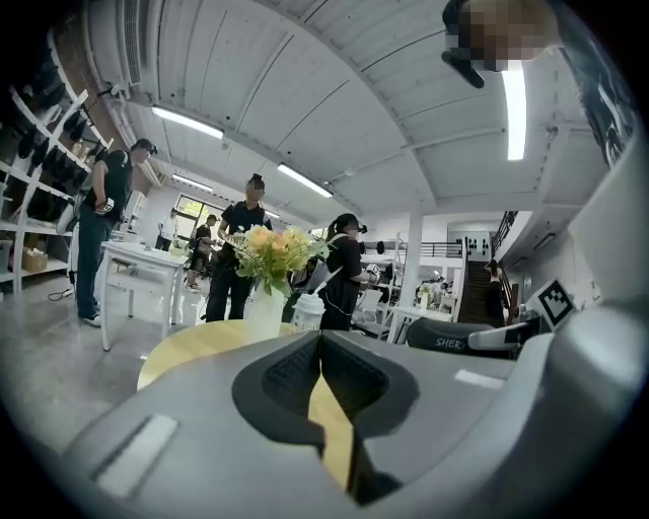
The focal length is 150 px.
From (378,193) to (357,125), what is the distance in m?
1.72

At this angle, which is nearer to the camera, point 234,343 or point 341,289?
point 234,343

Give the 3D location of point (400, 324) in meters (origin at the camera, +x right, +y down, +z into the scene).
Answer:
(1.461, 1.247, 2.497)

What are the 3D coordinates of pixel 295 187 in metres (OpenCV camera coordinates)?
(-0.630, -1.778, 3.635)

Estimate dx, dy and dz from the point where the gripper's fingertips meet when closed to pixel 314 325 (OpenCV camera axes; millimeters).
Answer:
(-27, 172, 366)

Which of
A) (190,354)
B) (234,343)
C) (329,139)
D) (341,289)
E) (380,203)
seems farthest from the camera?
(380,203)

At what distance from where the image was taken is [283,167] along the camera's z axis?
2.36 m

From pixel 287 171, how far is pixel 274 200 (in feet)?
7.45

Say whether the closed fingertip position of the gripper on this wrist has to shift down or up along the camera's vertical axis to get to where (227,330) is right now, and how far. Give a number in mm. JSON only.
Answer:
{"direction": "down", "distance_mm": 173}

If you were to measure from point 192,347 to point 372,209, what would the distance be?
14.130ft

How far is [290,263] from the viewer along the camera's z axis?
0.29m

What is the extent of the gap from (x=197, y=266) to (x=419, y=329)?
12.369 ft

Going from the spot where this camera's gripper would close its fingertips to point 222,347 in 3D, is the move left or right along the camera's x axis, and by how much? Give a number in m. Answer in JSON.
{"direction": "left", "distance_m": 0.254}

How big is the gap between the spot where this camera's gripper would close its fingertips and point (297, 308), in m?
0.38

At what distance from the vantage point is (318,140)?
6.805ft

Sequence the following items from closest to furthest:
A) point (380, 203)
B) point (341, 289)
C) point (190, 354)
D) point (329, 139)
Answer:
1. point (190, 354)
2. point (341, 289)
3. point (329, 139)
4. point (380, 203)

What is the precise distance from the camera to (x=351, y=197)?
11.801 feet

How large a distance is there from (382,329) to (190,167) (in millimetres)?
5807

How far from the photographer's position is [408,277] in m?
2.72

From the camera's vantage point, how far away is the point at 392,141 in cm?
175.9

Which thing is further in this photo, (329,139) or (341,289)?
(329,139)

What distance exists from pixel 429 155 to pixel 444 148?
0.26m

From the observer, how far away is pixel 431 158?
5.900ft

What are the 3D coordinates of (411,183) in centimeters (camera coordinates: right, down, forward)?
(173.8, -141.1, 252.3)

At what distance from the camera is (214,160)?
2799 millimetres

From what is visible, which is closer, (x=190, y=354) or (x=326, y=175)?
(x=190, y=354)

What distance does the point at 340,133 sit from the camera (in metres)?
1.86
